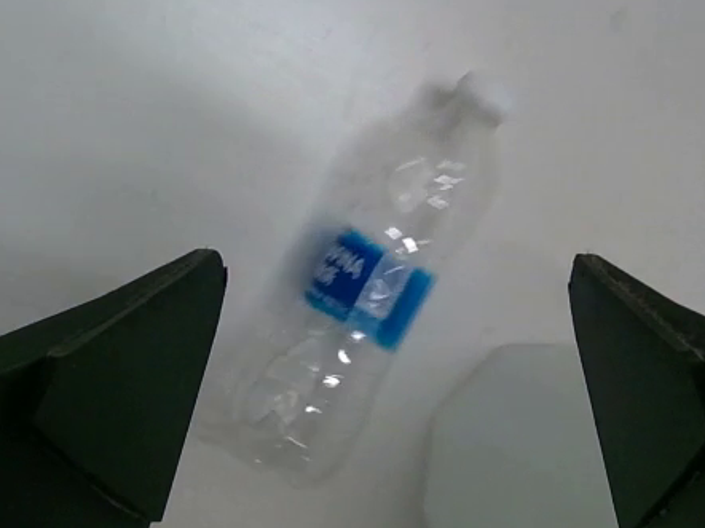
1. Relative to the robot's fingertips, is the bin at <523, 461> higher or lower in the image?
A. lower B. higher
A.
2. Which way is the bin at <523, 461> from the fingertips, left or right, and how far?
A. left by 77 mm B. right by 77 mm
B.
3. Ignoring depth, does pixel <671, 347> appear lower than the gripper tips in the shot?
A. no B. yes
B.
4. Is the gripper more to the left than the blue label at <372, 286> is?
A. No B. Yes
A.
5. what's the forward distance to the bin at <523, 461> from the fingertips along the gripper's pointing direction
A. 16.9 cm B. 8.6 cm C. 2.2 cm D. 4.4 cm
D.
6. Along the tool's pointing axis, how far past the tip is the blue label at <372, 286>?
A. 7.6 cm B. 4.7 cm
A.
